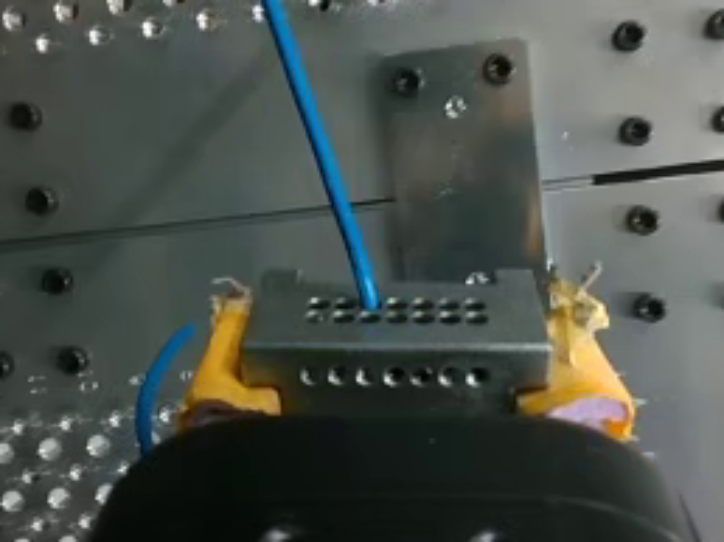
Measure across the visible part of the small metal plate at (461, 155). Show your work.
Actual size ≈ 5.1 cm
Opposite edges: (387, 170), (538, 155)
Size in the image = √((538 - 387)² + (170 - 155)²) = 152 px
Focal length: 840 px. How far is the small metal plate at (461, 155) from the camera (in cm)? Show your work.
Depth = focal length · actual size / size in the image = 840 · 5.1 / 152 = 28.2 cm
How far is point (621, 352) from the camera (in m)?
0.295
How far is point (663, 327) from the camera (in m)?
0.292
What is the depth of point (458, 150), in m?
0.285
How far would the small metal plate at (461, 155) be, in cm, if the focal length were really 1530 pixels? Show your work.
Depth = focal length · actual size / size in the image = 1530 · 5.1 / 152 = 51.3 cm
